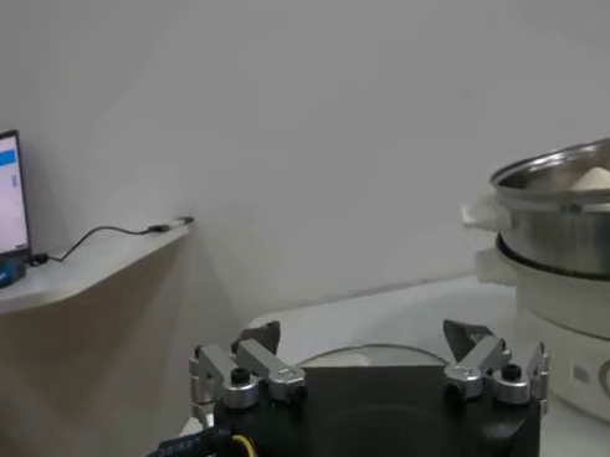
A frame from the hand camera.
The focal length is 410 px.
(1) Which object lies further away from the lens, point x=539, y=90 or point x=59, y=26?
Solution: Point x=59, y=26
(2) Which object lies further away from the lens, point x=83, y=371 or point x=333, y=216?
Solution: Point x=83, y=371
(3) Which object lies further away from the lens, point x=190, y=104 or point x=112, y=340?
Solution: Point x=112, y=340
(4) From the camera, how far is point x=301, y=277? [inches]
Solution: 31.5 in
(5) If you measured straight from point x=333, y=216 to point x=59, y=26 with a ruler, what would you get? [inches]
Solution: 23.1 in
